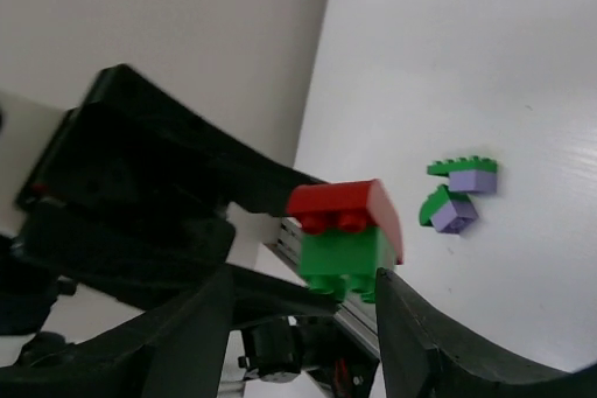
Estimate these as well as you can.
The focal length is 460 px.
- Given the fingertips' 1 centimeter straight-line range, does the red-and-green lego at x=348, y=220 lie in range? Answer yes or no.
- no
- Would the gripper have to move left to line up with the green brick at x=339, y=263? Answer yes or no.
- no
